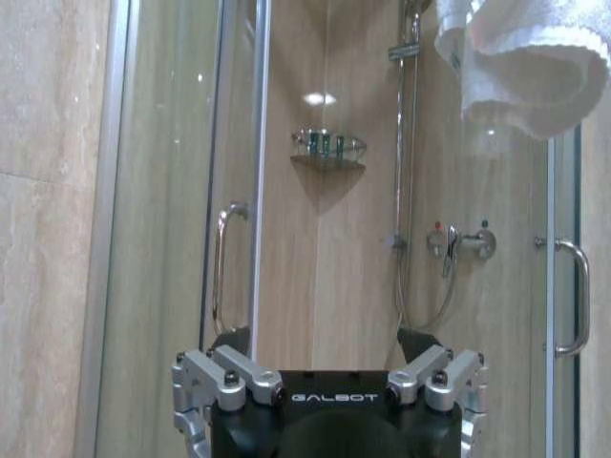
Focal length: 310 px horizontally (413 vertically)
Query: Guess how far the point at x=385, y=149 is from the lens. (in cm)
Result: 118.8 cm
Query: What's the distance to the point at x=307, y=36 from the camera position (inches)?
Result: 50.6 in
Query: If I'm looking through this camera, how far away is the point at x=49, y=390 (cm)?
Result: 61.8 cm
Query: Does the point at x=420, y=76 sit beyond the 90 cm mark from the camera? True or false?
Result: True
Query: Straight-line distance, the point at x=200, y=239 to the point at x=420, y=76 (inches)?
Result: 37.3 in
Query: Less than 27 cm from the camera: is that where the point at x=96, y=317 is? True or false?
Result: False
